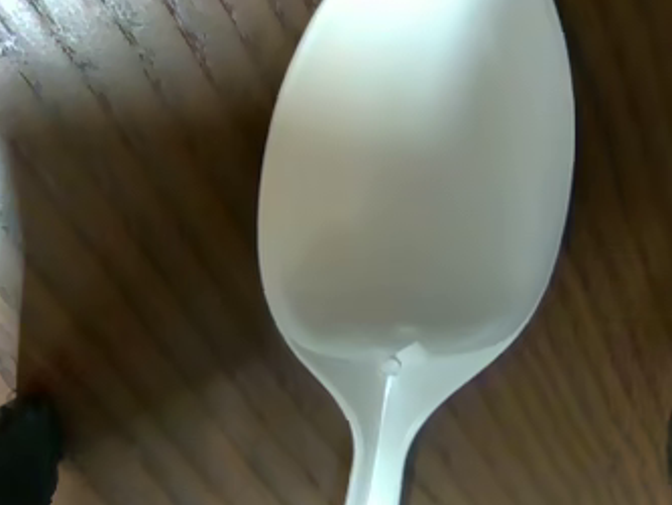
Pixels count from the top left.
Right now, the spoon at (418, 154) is 4.5 cm from the gripper tips.
